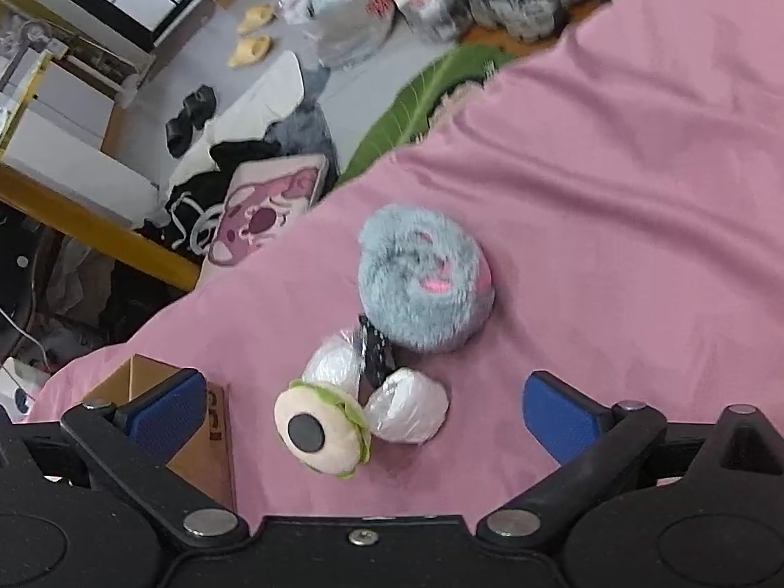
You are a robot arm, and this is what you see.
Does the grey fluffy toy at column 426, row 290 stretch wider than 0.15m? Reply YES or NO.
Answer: NO
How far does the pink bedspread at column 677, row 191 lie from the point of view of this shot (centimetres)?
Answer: ~23.4cm
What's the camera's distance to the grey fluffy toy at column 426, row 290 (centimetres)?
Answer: ~27.1cm
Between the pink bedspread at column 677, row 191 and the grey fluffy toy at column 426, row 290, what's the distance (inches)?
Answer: ~5.8in
